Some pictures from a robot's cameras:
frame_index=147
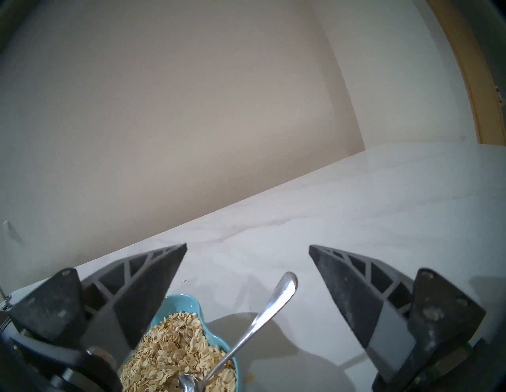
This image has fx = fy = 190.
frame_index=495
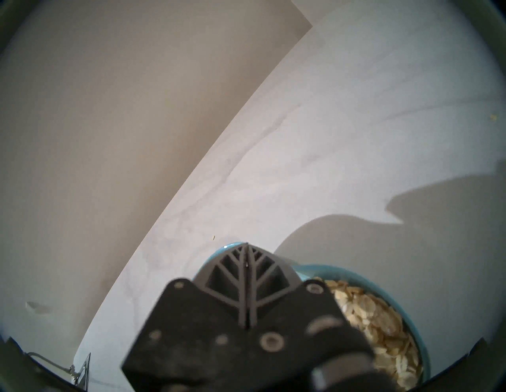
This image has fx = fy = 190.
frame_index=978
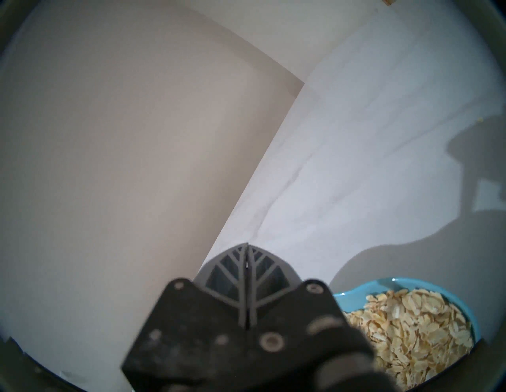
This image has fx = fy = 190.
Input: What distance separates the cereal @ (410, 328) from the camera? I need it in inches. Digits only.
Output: 3
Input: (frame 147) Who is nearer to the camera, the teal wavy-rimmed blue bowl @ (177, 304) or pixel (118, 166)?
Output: teal wavy-rimmed blue bowl @ (177, 304)
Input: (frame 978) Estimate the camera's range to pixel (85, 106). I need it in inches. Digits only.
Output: 27
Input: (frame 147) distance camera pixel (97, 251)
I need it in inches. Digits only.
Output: 36
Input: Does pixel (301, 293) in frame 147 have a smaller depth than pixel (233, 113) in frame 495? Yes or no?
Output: Yes
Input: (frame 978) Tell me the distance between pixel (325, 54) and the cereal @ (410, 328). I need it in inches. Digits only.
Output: 39
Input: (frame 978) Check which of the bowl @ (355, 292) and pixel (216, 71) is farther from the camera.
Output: pixel (216, 71)
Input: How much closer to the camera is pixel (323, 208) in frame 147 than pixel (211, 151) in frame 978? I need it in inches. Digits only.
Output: 18
